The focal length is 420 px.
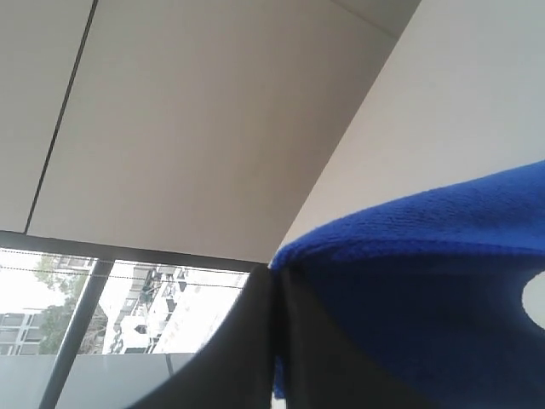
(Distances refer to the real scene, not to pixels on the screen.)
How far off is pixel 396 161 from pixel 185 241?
0.768 meters

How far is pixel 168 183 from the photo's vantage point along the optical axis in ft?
3.508

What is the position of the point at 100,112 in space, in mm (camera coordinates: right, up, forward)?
(-363, 156, 896)

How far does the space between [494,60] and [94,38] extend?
686 mm

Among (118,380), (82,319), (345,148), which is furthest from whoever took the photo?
(118,380)

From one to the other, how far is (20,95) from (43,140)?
104mm

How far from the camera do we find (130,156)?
98.5 cm

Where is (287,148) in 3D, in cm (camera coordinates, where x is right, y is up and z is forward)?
(4.4, 10.0, 113.0)

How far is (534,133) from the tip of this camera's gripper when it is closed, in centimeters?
45.9

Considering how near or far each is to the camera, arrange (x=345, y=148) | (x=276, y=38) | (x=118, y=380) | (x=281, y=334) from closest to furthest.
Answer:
1. (x=281, y=334)
2. (x=345, y=148)
3. (x=276, y=38)
4. (x=118, y=380)

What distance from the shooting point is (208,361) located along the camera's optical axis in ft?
0.236

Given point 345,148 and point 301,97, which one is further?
point 301,97

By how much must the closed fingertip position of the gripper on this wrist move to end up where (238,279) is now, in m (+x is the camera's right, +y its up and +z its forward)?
(-0.128, -0.324, 1.477)

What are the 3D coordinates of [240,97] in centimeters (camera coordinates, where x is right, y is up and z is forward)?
(-7.2, 20.7, 98.7)

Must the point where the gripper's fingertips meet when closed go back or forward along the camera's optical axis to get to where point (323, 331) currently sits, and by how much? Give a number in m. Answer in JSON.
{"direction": "back", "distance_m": 0.037}

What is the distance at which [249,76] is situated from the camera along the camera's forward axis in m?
0.963

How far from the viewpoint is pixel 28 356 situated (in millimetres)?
1458

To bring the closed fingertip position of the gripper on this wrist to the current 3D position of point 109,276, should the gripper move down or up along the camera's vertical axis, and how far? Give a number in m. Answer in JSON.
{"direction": "down", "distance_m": 0.259}

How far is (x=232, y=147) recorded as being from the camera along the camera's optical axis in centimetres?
106.8

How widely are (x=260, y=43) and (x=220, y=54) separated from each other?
9.0cm

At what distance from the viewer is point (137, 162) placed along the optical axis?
39.47 inches

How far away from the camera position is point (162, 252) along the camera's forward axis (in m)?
1.229

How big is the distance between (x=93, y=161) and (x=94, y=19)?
31.7 cm

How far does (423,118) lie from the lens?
60.3cm

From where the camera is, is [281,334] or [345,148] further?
[345,148]

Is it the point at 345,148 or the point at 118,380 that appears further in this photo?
the point at 118,380

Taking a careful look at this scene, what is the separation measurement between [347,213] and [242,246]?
0.694m
